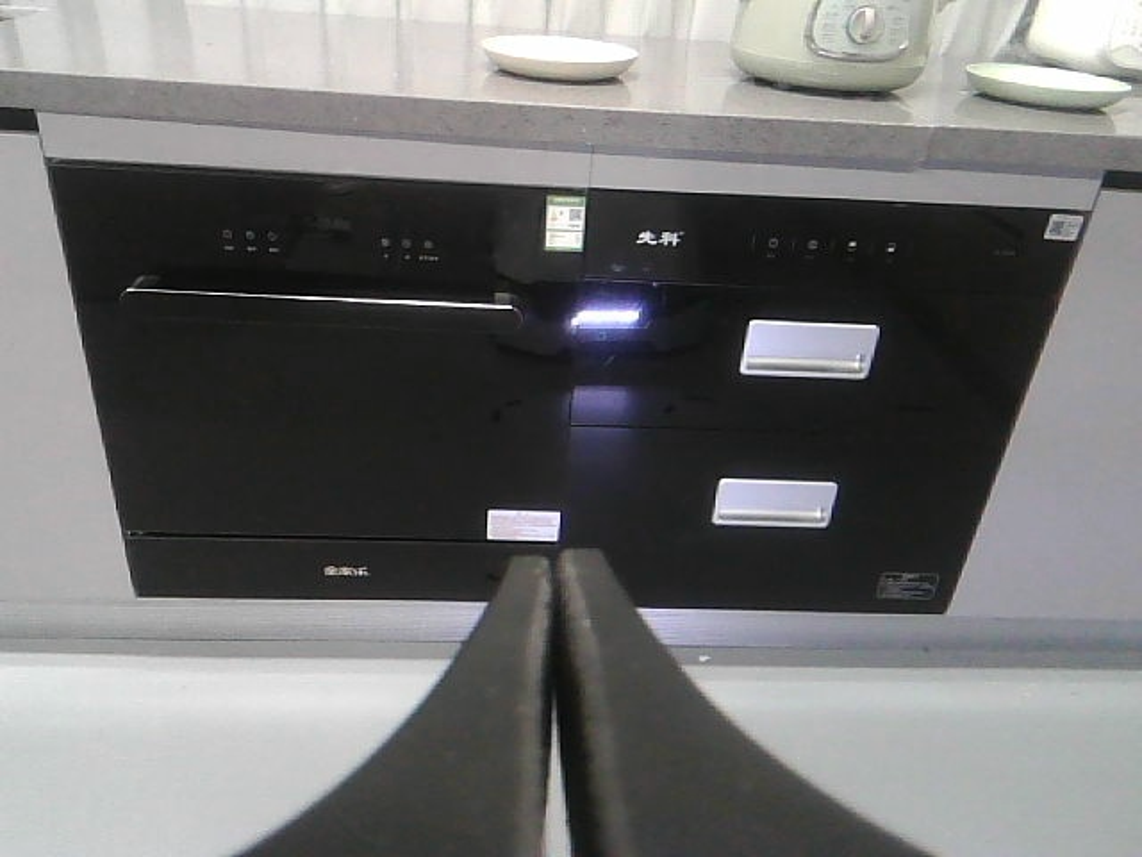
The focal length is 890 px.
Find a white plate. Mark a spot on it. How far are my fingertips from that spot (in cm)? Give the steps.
Where the fingertips would meet: pixel (550, 613), depth ≈ 12.0 cm
White plate: pixel (554, 63), depth ≈ 101.8 cm
Forward = object depth - fingertip depth = 101.8 - 12.0 = 89.8 cm
Right of the fingertips ≈ 0.7 cm
Down from the fingertips ≈ -40.6 cm
Distance = √(forward² + right² + down²) = √(89.8² + 0.7² + (-40.6)²) = 98.6 cm
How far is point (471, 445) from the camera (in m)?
1.138
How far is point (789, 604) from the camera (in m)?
1.305
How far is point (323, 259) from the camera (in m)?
1.007
